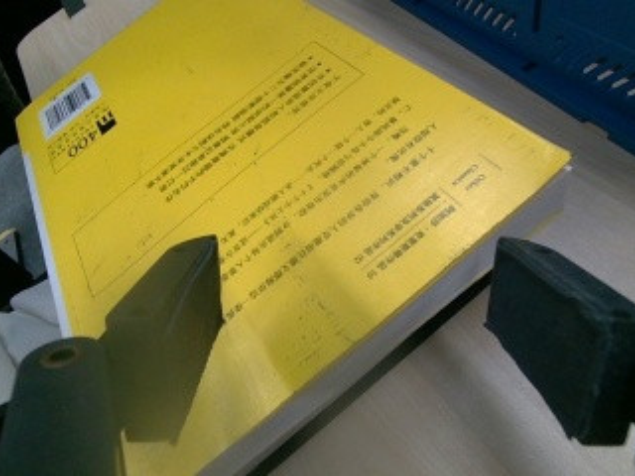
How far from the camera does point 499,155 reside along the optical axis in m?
0.121

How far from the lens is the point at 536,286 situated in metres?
0.079

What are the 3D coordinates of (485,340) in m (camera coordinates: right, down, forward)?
(0.057, 0.035, 0.146)

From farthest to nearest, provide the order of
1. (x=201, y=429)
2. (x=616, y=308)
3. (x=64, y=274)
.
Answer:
(x=64, y=274), (x=201, y=429), (x=616, y=308)

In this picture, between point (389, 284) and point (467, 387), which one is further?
point (467, 387)

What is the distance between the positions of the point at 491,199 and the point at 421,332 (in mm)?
59

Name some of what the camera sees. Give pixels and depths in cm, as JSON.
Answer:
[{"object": "bare bench", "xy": [608, 227], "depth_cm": 15.1}, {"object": "yellow book", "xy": [274, 149], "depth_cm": 15.6}]

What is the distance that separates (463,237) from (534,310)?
0.128 ft

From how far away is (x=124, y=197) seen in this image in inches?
6.75

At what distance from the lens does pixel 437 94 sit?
140 mm

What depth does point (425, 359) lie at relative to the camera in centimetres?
15.0

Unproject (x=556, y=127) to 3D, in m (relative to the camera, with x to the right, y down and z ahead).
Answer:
(0.099, -0.045, 0.177)

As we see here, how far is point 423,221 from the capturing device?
0.123 meters

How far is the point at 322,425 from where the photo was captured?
0.151m

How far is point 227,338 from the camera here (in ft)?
0.419

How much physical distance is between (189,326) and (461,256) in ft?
0.239

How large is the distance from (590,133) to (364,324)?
12.8 centimetres

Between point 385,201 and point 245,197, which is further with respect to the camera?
point 245,197
